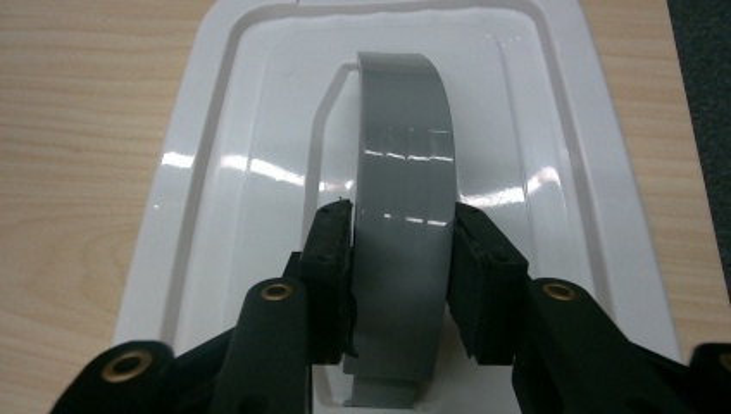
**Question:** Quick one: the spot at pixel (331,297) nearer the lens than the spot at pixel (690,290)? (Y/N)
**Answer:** Y

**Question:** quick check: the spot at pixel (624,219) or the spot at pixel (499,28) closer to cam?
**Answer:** the spot at pixel (624,219)

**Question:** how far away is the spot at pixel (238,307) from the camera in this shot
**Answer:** 13.0cm

